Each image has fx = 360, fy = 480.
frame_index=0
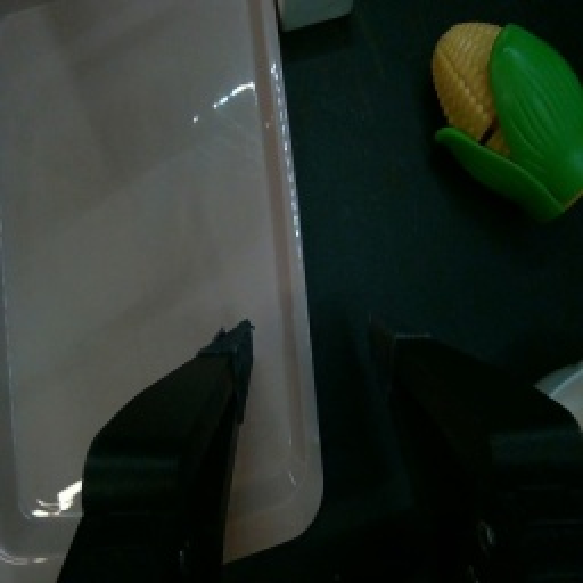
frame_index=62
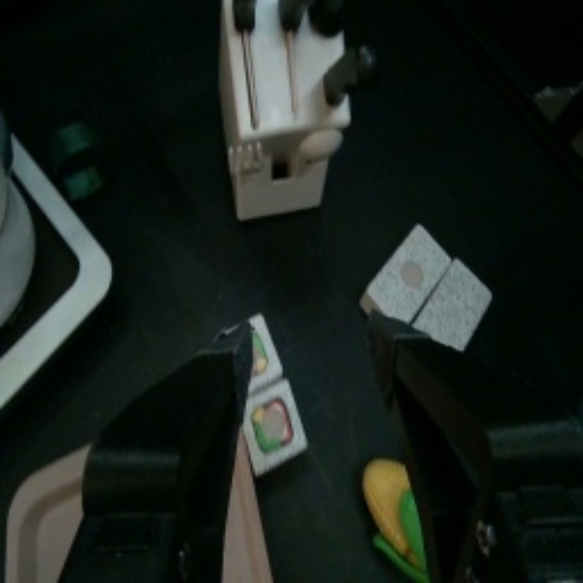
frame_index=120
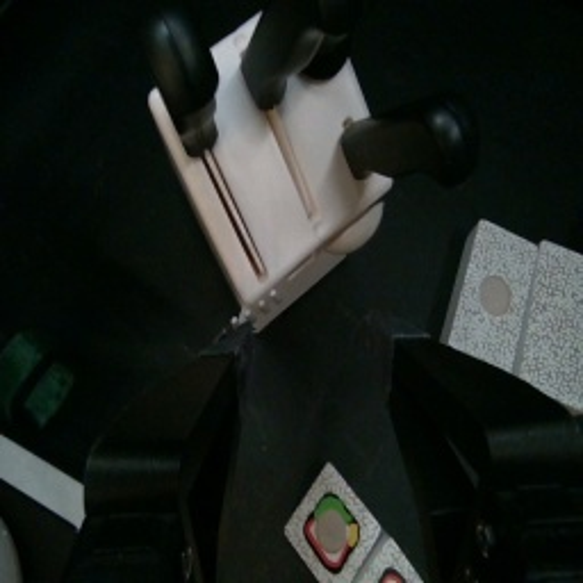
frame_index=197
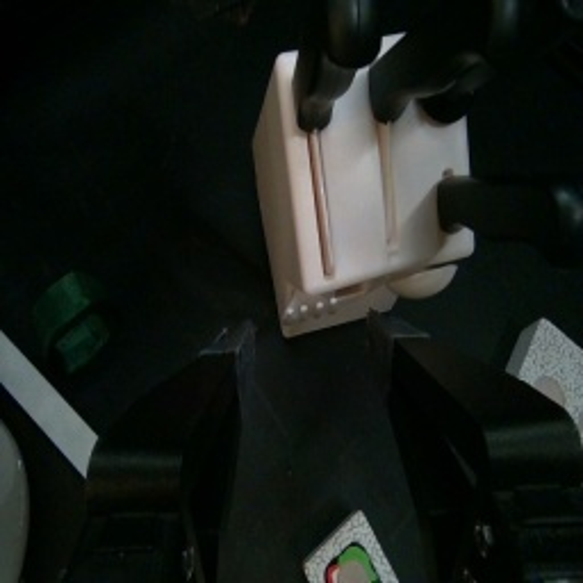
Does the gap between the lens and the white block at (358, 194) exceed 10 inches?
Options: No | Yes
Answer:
No
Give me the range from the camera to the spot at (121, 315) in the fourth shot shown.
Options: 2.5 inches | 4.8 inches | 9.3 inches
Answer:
9.3 inches
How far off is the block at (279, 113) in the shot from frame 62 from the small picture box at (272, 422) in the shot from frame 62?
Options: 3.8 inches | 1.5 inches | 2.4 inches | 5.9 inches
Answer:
5.9 inches
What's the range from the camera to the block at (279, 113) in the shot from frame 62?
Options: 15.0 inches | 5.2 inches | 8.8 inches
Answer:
8.8 inches
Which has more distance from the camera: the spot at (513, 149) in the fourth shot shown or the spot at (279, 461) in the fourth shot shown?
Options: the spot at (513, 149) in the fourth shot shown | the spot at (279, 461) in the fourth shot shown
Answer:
the spot at (513, 149) in the fourth shot shown
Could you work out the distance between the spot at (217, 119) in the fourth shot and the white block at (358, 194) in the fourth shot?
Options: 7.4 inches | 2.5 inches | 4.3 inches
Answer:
7.4 inches
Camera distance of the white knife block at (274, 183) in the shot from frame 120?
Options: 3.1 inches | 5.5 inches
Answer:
5.5 inches
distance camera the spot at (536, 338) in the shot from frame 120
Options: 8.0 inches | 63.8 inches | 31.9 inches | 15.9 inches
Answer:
8.0 inches
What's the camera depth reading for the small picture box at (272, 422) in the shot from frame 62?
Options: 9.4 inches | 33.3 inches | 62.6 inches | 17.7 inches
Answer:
9.4 inches
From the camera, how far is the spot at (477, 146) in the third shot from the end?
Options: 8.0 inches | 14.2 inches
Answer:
14.2 inches
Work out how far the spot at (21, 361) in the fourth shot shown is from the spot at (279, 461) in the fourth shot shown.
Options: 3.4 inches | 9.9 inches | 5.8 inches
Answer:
5.8 inches
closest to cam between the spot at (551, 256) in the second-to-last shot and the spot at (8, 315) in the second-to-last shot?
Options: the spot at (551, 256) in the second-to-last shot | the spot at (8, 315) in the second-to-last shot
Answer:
the spot at (551, 256) in the second-to-last shot
